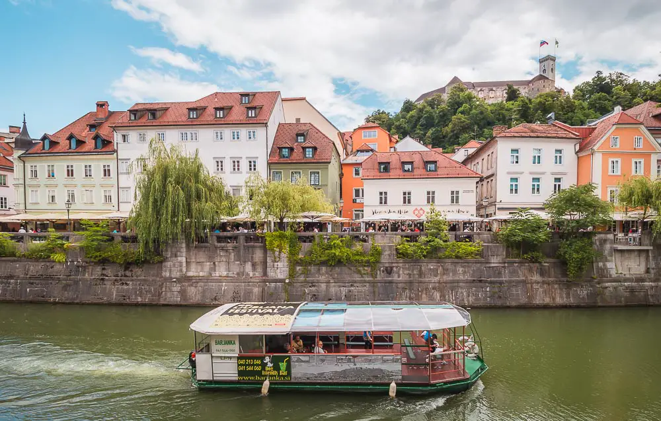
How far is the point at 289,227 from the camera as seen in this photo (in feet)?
82.0

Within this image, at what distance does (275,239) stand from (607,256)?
2149 cm

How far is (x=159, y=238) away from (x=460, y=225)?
75.2 feet

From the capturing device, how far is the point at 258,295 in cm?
2408

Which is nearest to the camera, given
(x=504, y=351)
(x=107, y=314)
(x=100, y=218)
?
(x=504, y=351)

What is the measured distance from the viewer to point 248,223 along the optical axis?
2889 centimetres

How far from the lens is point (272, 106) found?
36344 millimetres

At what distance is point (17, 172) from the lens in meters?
36.4

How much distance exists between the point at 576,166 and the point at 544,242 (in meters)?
12.5

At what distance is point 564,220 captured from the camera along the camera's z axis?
2444 cm

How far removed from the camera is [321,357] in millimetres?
13055

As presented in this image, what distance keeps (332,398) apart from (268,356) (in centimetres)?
261

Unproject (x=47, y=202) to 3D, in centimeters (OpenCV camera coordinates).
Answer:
(-2723, -76, 3631)

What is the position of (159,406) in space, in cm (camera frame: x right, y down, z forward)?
(-557, 640, 1232)

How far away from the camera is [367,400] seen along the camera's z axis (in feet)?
42.1

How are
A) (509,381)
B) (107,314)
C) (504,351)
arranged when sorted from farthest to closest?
1. (107,314)
2. (504,351)
3. (509,381)

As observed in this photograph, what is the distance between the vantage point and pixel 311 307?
1485 cm

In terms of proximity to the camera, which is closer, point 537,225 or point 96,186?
point 537,225

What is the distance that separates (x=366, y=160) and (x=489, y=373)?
76.6ft

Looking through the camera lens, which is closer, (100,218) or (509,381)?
(509,381)

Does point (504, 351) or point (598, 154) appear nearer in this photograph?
point (504, 351)

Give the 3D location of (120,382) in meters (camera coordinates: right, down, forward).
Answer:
(-7.58, 6.23, 13.65)

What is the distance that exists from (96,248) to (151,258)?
13.1 ft
